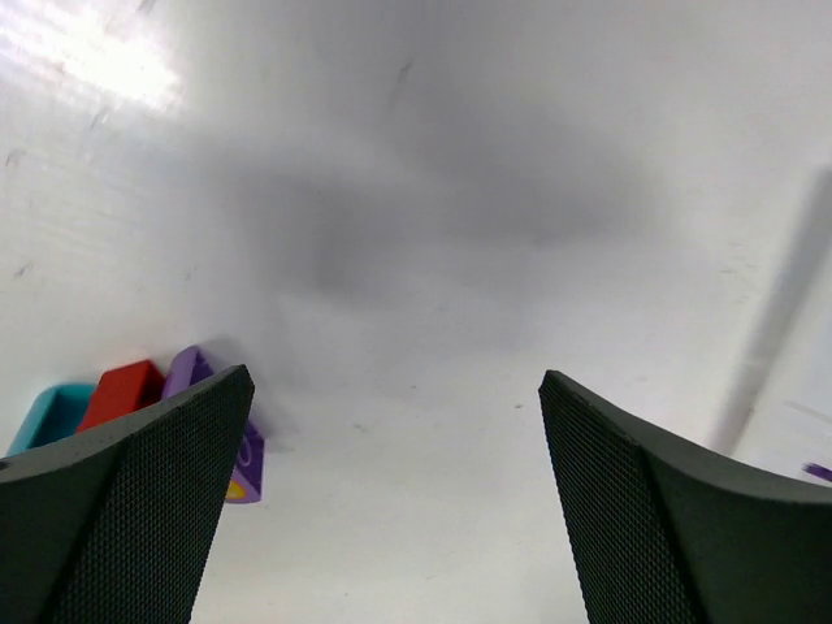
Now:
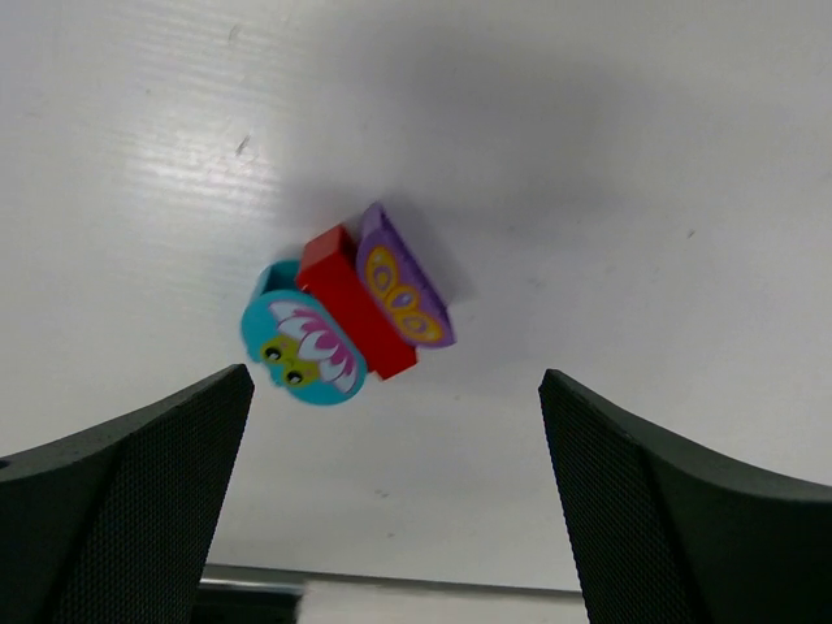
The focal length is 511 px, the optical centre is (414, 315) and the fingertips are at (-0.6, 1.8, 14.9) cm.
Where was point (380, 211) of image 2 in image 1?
[196, 353]
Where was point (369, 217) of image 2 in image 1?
[183, 358]
